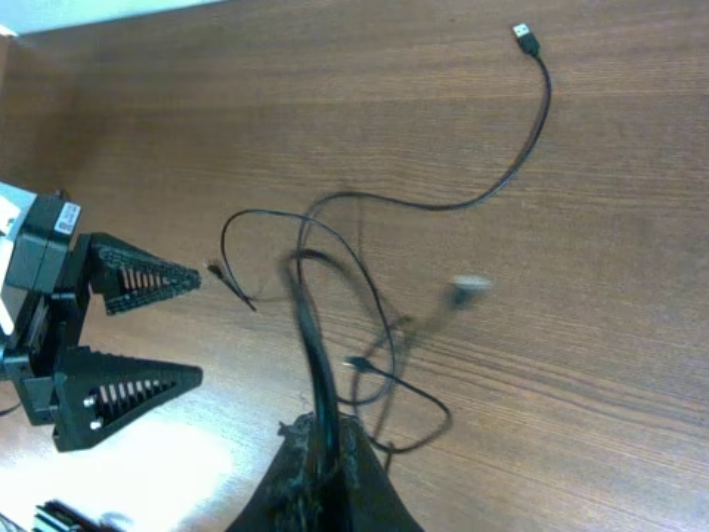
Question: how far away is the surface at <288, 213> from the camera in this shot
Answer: 56.1 cm

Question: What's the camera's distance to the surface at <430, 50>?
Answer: 50.9 cm

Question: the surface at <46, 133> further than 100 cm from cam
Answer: no

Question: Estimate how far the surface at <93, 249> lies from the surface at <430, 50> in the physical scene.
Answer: 38.6 cm

